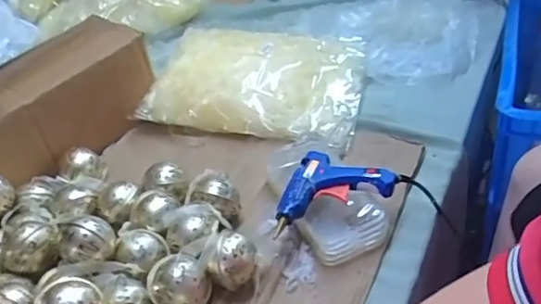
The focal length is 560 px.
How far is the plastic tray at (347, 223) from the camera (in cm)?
59.6
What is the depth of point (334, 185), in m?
0.59
